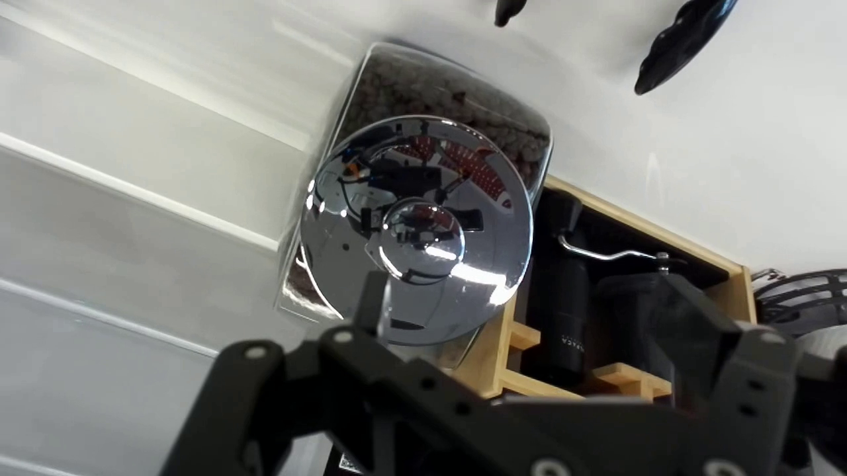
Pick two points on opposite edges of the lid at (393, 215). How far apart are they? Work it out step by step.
True span ≈ 12.4 cm
Endpoints: (316, 175), (519, 282)
Apparent span = √((519 - 316)² + (282 - 175)²) = 229 px
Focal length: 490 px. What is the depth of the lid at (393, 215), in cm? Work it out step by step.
Distance = focal length × true span / apparent span = 490 × 12.4 / 229 = 26.5 cm
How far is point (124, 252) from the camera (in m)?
0.391
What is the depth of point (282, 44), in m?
0.378
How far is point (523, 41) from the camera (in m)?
0.330
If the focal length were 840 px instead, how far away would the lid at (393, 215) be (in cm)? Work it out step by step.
Distance = focal length × true span / apparent span = 840 × 12.4 / 229 = 45.5 cm
